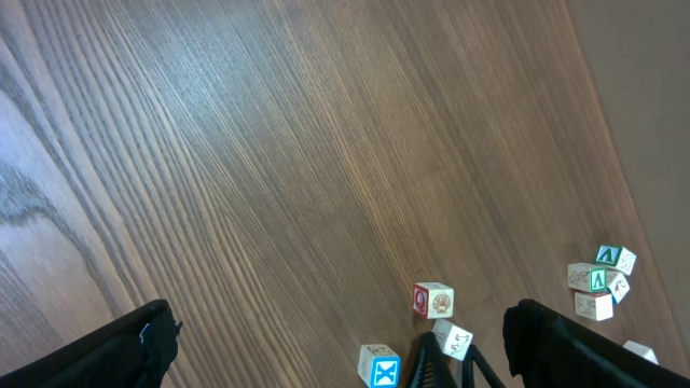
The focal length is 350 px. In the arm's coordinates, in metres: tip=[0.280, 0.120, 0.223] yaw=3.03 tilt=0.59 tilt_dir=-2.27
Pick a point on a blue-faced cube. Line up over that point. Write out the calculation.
Blue-faced cube: pixel (380, 366)
Where the gripper would land: (254, 236)
Gap right in the image ≈ 0.114 m
Gap up in the image ≈ -0.123 m
Image right, in the arm's axes = (cos(yaw), sin(yaw)) = (cos(3.03), sin(3.03)) = (-0.994, 0.111)
Image up, in the arm's axes = (-sin(yaw), cos(yaw)) = (-0.111, -0.994)
Move = gap right × image right + gap up × image up = 0.114 × (-0.994, 0.111) + (-0.123) × (-0.111, -0.994) = (-0.100, 0.135) m
New position = tip + move = (0.280, 0.120) + (-0.100, 0.135) = (0.180, 0.255) m
Length of the move = √((-0.100)² + 0.135²) = 0.168 m
Lined up before the move (within 0.02 m)? 0.168 ≥ 0.02, so no
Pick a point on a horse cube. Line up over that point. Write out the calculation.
Horse cube: pixel (435, 295)
Where the gripper would land: (254, 236)
Gap right in the image ≈ 0.174 m
Gap up in the image ≈ -0.061 m
Image right, in the arm's axes = (cos(yaw), sin(yaw)) = (cos(3.03), sin(3.03)) = (-0.994, 0.111)
Image up, in the arm's axes = (-sin(yaw), cos(yaw)) = (-0.111, -0.994)
Move = gap right × image right + gap up × image up = 0.174 × (-0.994, 0.111) + (-0.061) × (-0.111, -0.994) = (-0.166, 0.080) m
New position = tip + move = (0.280, 0.120) + (-0.166, 0.080) = (0.114, 0.200) m
Length of the move = √((-0.166)² + 0.080²) = 0.184 m
Lined up before the move (within 0.02 m)? 0.184 ≥ 0.02, so no
